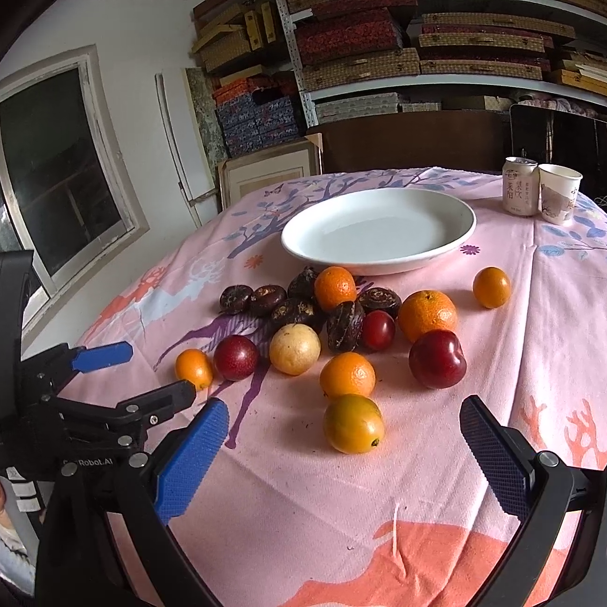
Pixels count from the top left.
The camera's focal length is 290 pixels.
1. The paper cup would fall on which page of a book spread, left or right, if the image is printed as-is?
Right
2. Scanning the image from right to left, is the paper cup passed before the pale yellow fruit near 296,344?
Yes
